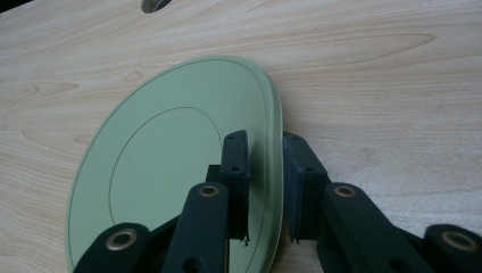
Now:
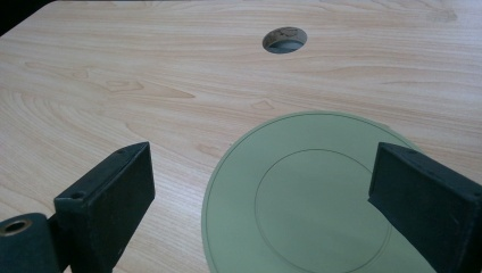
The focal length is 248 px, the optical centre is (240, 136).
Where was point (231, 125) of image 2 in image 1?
[104, 106]
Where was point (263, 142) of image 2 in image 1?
[124, 117]
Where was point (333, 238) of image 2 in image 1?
[172, 205]
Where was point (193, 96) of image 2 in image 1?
[78, 85]
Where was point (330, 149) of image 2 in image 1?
[181, 106]
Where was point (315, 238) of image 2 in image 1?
[156, 209]
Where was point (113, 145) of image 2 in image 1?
[10, 156]
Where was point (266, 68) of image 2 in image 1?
[141, 33]
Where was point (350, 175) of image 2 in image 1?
[196, 130]
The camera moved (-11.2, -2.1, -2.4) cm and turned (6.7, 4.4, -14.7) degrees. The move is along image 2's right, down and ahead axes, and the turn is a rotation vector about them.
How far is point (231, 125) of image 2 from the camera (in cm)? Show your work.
Match in image 1: (104, 106)
Lens distortion: small
Without the rotation = (104, 106) rotated by (-6.7, -4.4, 14.7) degrees = (90, 97)
Shift in x = 90 - 231 = -141 px
Pixels from centre = 90 - 240 = -150 px
Depth = (focal length * move right - pixels from centre * move ahead) / shift = (248 * (-11.2) - (-150) * (-2.4)) / (-141) = (-2777.6 - 360) / (-141) = -3137.6 / (-141) = 22.3 cm
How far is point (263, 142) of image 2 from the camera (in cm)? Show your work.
Match in image 1: (124, 117)
Lens distortion: small
Without the rotation = (124, 117) rotated by (-6.7, -4.4, 14.7) degrees = (107, 113)
Shift in x = 107 - 263 = -156 px
Pixels from centre = 107 - 240 = -133 px
Depth = (focal length * move right - pixels from centre * move ahead) / shift = (248 * (-11.2) - (-133) * (-2.4)) / (-156) = (-2777.6 - 319.2) / (-156) = -3096.8 / (-156) = 19.9 cm
